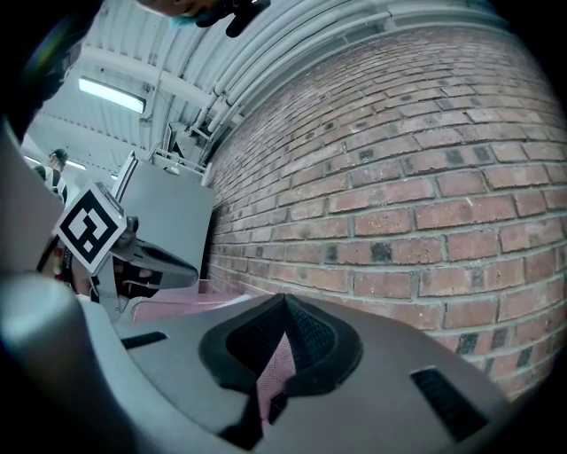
does the point at column 350, row 227 sit further than 66 cm away from the lens
no
How much distance separates the camera from the point at column 370, row 195, in cm?
roughly 25.6 cm
What's the z-distance of the point at column 229, row 254 from the camera, in cm?
roughly 60.8 cm
Find the distance between the point at column 350, row 227 and the point at column 229, row 254. Answer in cm.
roughly 54.5 cm
